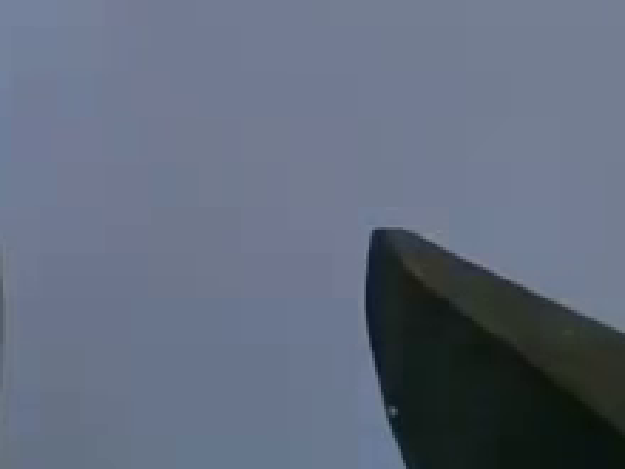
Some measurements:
Q: I need to know: is pixel (291, 163) over 5 inches from the camera? Return a boolean.
A: true
Q: Judge whether pixel (151, 92) lies more than 20 inches away from the camera. Return a boolean.
A: false
Q: What's the range from the camera to pixel (137, 220)? Reply in plain English.
A: Estimated at 9.7 inches.
Q: Please give distance of pixel (44, 78) from pixel (242, 240). Reply in plain English.
A: Roughly 2.8 inches in a straight line.
Q: Give an estimate of the distance between pixel (137, 220) and pixel (120, 52). Reply in plain English.
A: It comes to 1.9 inches.
Q: camera to pixel (242, 240) distance pls
Reply in plain English.
A: Its depth is about 9.8 inches.
